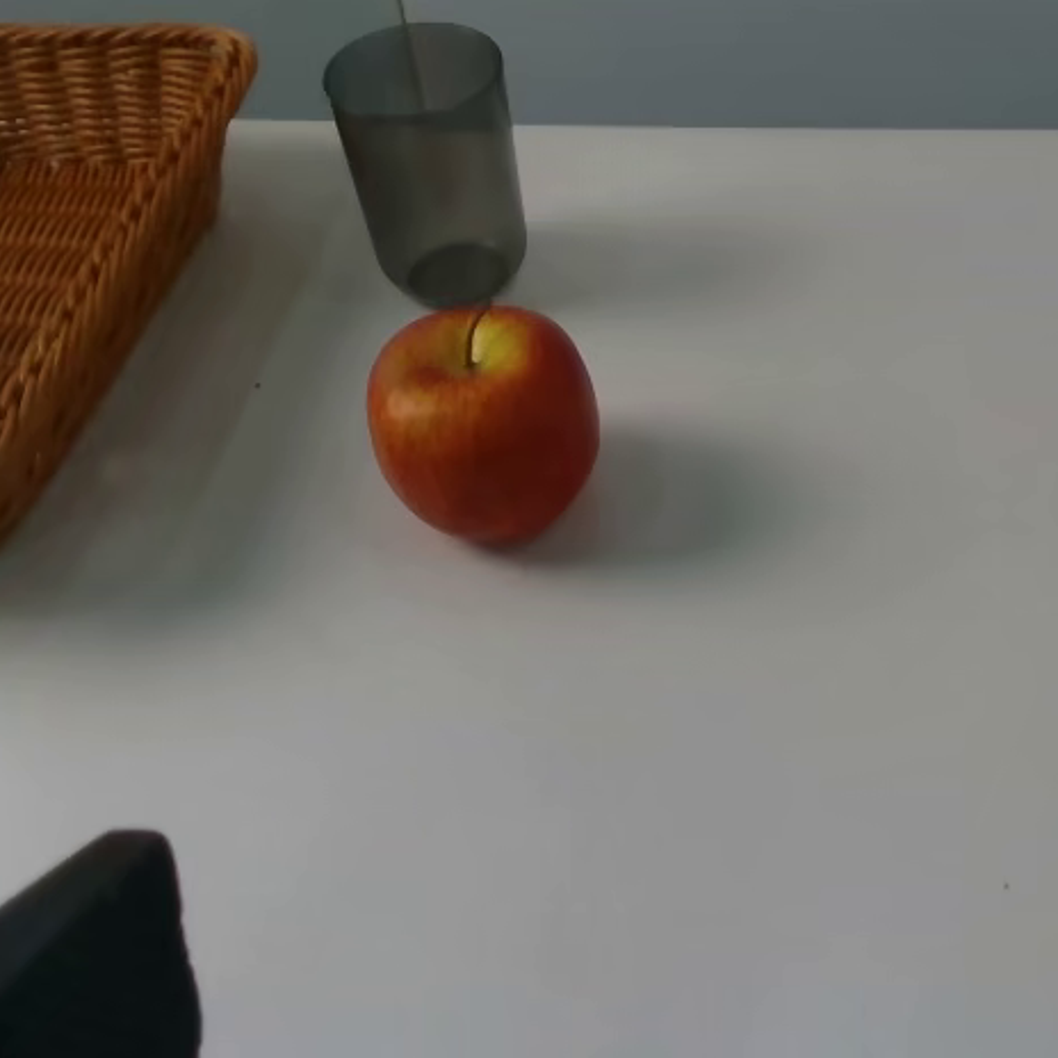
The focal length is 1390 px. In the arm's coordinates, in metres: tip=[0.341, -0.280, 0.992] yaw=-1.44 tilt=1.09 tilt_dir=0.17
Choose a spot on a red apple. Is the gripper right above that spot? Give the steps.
Red apple: at (484, 420)
Where the gripper would land: below the picture
Error right in the picture: about -0.071 m
Error up in the picture: about 0.258 m
Picture right, in the arm's axes = (cos(yaw), sin(yaw)) = (cos(-1.44), sin(-1.44)) = (0.130, -0.991)
Picture up, in the arm's axes = (-sin(yaw), cos(yaw)) = (0.991, 0.130)
Move = error right * picture right + error up * picture up = -0.071 * (0.130, -0.991) + 0.258 * (0.991, 0.130) = (0.246, 0.104) m
Goal = tip + move = (0.341, -0.280) + (0.246, 0.104) = (0.587, -0.176) m
Length of the move = sqrt(0.246^2 + 0.104^2) = 0.267 m
Lined up (within 0.02 m)? 0.267 >= 0.02, so no
